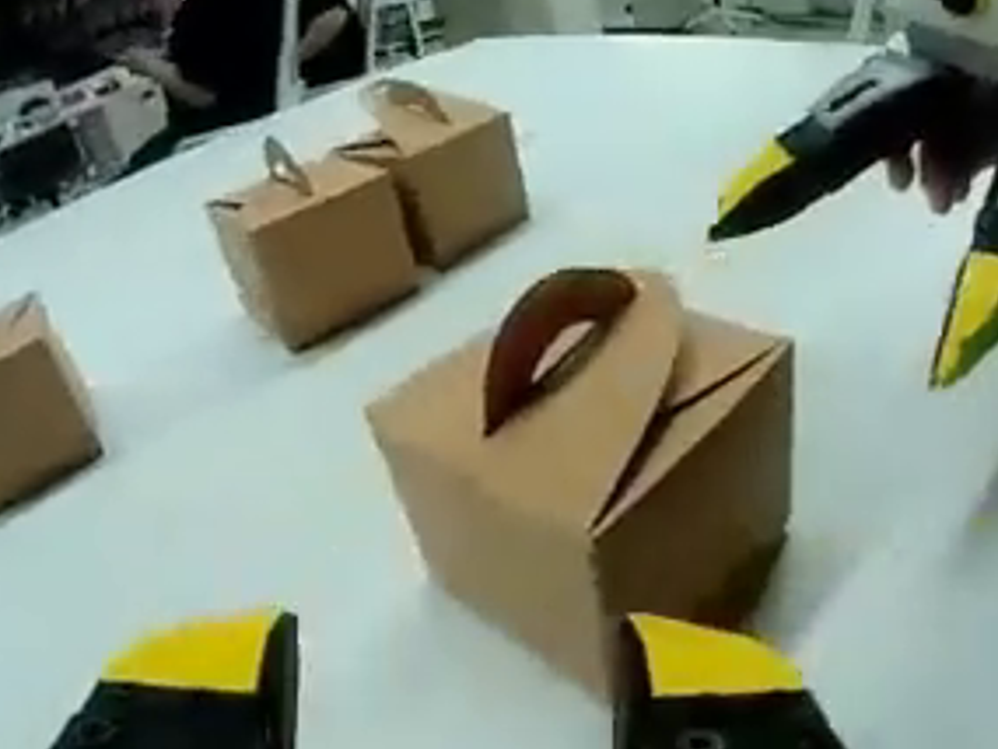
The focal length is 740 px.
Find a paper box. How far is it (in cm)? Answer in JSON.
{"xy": [316, 243], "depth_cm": 43.4}
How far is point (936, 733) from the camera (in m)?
0.149
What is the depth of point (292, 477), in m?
0.340
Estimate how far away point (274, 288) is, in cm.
42.8
